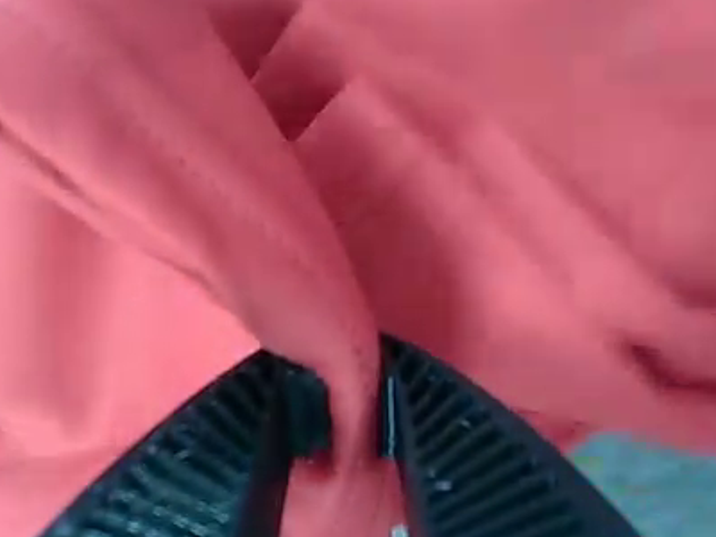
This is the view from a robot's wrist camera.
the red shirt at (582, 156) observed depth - 5.8 inches.
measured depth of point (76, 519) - 3.5 inches.
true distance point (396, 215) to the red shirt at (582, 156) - 1.4 inches.
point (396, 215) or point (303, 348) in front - Point (303, 348).
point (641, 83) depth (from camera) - 5.7 inches.
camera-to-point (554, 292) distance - 5.9 inches.
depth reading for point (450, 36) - 5.6 inches.
